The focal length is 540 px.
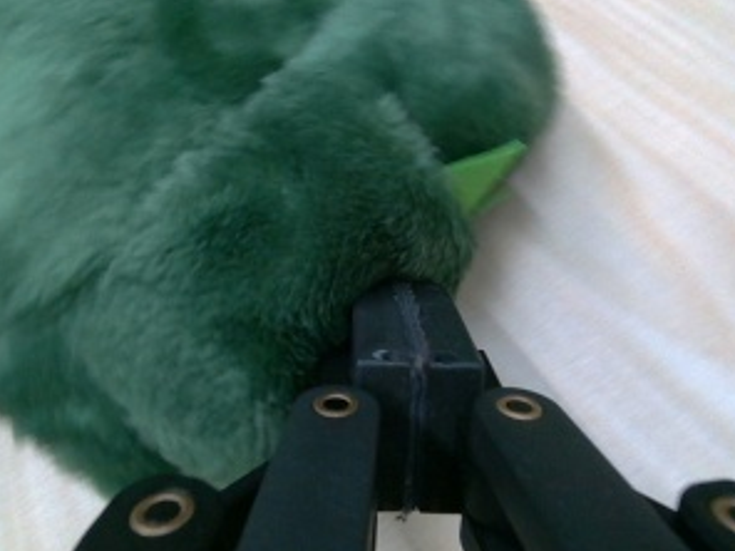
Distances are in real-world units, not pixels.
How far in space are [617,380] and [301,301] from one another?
3.04 inches

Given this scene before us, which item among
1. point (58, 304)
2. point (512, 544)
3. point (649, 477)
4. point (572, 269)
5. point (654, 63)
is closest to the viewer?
point (512, 544)

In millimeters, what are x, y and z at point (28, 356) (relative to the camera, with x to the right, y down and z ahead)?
(-57, 14, 88)

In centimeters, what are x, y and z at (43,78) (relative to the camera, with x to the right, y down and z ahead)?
(-5.8, -3.5, 9.4)

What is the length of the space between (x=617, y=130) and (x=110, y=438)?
0.15 metres

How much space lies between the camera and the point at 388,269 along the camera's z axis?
0.315 ft

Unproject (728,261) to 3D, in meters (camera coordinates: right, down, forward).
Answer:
(0.085, -0.003, 0.131)

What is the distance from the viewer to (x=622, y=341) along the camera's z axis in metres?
0.13

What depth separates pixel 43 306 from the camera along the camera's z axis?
0.09 m

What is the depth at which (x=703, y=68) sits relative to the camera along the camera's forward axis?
0.16 metres

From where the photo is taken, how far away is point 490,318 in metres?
0.13

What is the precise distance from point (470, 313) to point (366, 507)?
86 mm

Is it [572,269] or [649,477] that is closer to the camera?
[649,477]

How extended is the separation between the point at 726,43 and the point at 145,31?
161 millimetres

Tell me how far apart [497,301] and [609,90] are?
7.5 cm

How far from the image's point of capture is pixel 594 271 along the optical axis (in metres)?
0.14

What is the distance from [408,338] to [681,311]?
0.08m

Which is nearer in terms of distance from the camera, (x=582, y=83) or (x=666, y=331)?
(x=666, y=331)

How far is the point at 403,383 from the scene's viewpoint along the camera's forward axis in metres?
0.07

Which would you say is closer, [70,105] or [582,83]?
[70,105]

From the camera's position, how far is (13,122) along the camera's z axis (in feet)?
0.30

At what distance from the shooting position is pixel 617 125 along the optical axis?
0.504 ft

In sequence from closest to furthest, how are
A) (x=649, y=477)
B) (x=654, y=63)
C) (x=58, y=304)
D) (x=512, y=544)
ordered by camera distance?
(x=512, y=544), (x=58, y=304), (x=649, y=477), (x=654, y=63)
